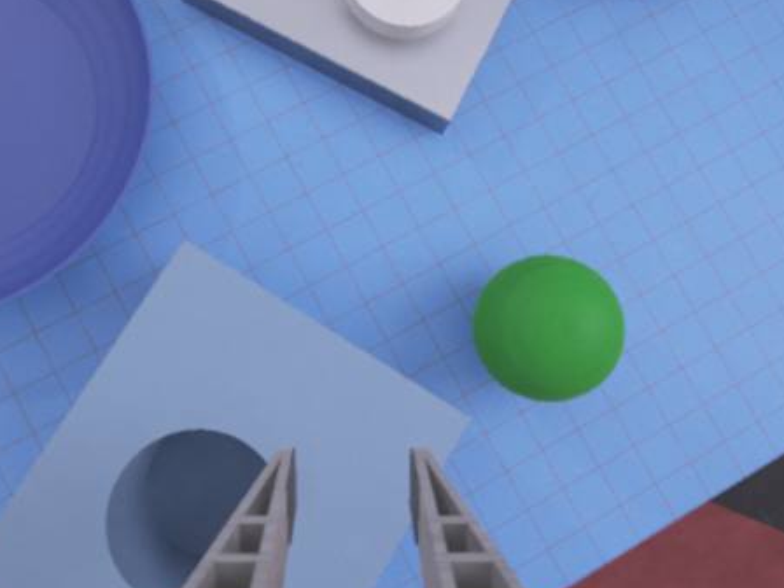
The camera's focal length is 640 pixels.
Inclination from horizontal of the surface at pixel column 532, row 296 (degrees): 37
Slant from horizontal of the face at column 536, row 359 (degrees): 37
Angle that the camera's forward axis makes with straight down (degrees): 9
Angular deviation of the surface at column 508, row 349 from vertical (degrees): 37
